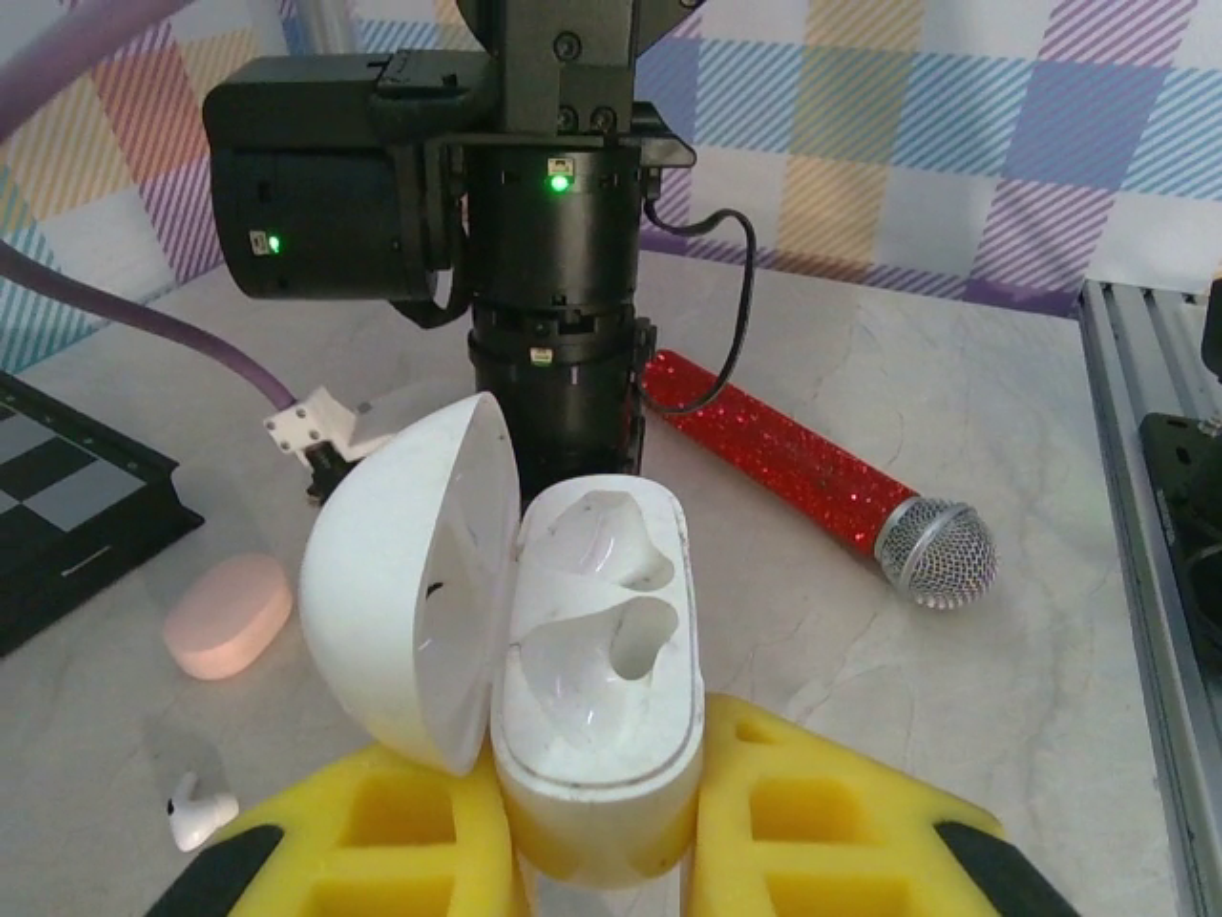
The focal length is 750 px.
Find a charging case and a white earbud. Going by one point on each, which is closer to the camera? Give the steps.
Charging case: at (461, 621), depth ≈ 7.0 cm
White earbud: at (197, 820), depth ≈ 26.7 cm
Depths: 7.0 < 26.7
Answer: charging case
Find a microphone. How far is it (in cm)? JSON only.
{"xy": [930, 545], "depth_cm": 33.0}
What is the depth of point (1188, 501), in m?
0.40
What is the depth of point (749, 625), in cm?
34.9
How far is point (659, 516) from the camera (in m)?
0.09
